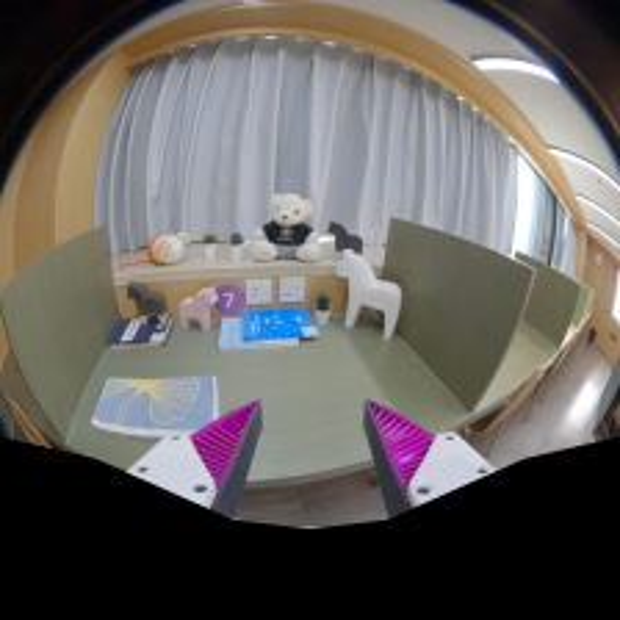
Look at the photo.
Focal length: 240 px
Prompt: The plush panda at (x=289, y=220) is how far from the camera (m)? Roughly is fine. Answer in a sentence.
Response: In camera coordinates, the plush panda at (x=289, y=220) has a depth of 0.79 m.

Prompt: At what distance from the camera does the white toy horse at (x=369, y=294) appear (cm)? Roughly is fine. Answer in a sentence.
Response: The white toy horse at (x=369, y=294) sits 78 cm from the camera.

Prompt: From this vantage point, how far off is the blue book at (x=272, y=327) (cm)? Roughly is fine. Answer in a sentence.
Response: The blue book at (x=272, y=327) appears at a camera distance of 77 cm.

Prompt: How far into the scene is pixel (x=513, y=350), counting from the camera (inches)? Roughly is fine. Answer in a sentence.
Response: Pixel (x=513, y=350) sits 30 in from the camera.

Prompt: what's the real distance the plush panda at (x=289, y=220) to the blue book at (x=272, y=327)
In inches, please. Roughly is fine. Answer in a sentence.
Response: The estimated distance from the blue book at (x=272, y=327) to the plush panda at (x=289, y=220) is 15 in.

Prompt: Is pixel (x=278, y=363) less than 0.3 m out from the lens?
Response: no

